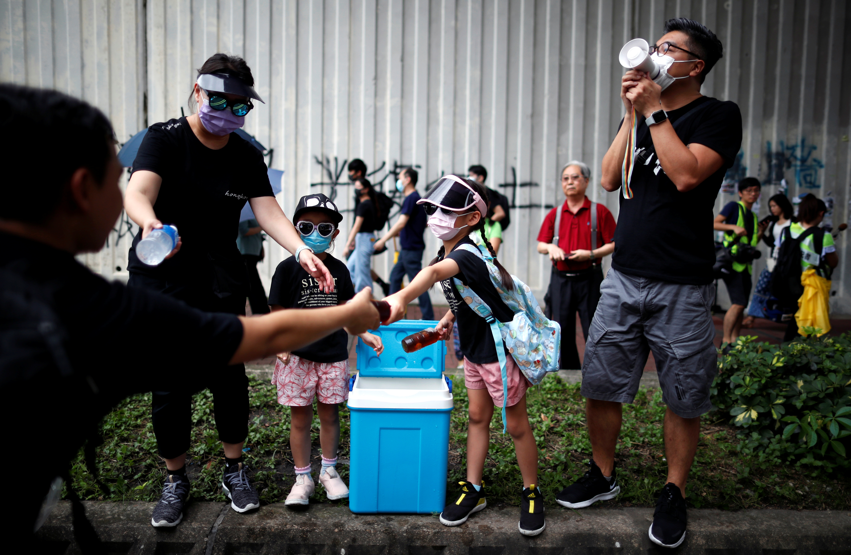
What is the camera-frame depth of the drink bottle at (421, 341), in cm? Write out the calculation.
Edges: (402, 348), (439, 331)
Real span parallel to the image plane ≈ 18.9 cm
Apparent span = sqrt((439 - 402)^2 + (348 - 331)^2) = 41 px
Focal length ≈ 600 px
Depth = focal length * real span / apparent span = 600 * 18.9 / 41 = 276.6 cm
